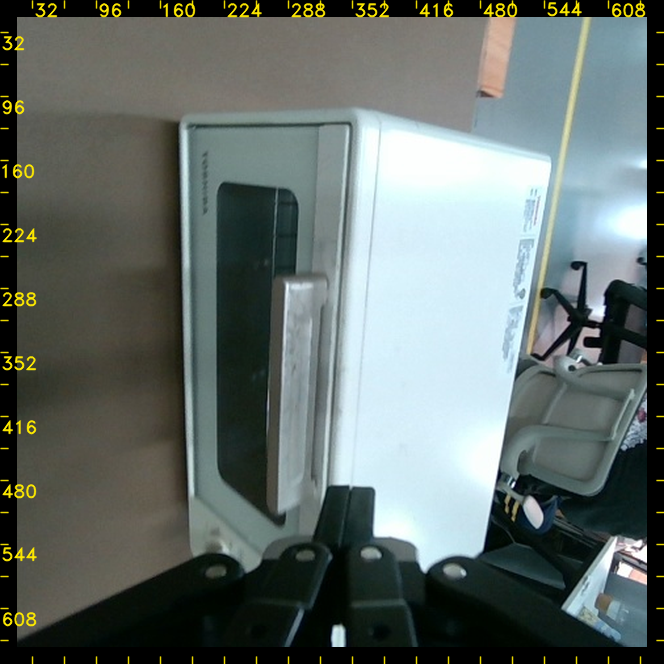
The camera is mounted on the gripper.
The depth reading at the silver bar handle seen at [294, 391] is 26.9 centimeters.
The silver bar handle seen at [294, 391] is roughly 2.5 centimeters across.
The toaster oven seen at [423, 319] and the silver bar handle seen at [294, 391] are 9.0 centimeters apart.
